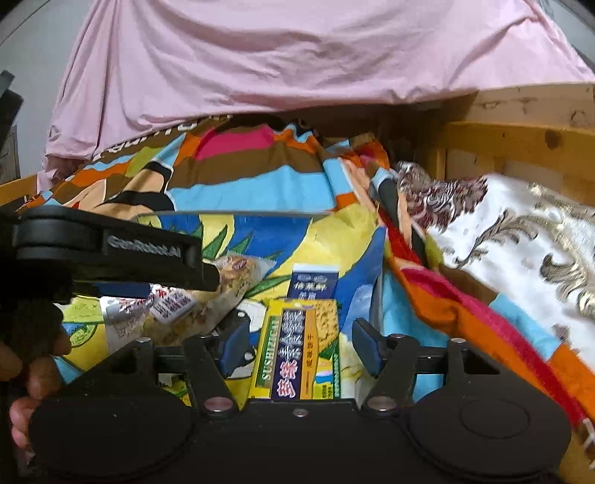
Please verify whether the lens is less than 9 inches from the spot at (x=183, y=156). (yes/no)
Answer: No.
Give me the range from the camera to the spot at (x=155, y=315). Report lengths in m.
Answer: 0.18 metres.
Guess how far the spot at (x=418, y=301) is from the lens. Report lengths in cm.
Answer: 17 centimetres.
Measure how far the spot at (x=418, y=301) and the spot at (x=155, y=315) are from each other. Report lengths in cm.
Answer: 18 centimetres.
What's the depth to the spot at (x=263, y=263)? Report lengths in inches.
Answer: 10 inches.
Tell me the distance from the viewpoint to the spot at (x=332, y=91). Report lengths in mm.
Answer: 461 millimetres.
